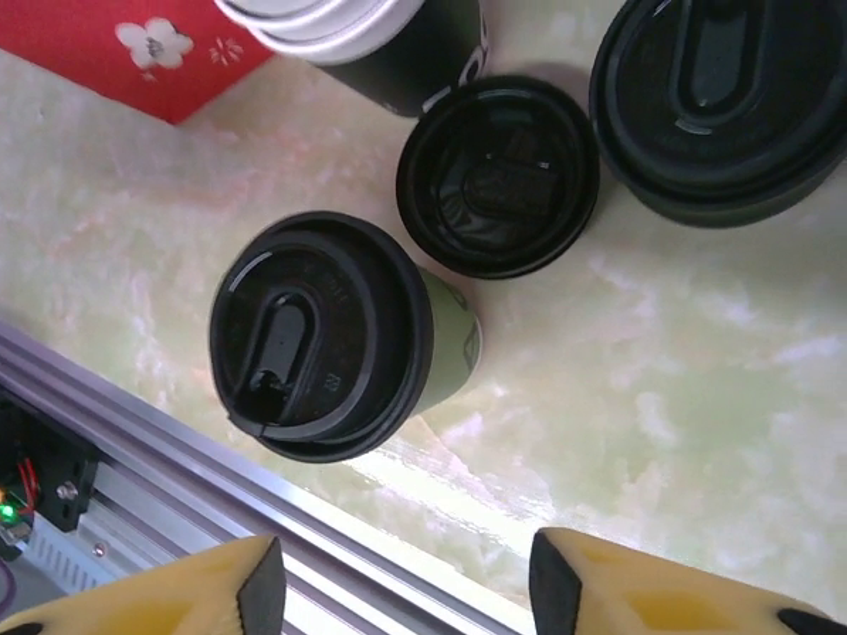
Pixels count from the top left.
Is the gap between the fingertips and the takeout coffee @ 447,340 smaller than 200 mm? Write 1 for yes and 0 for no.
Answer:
1
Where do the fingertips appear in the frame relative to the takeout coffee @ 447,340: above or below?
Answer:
below
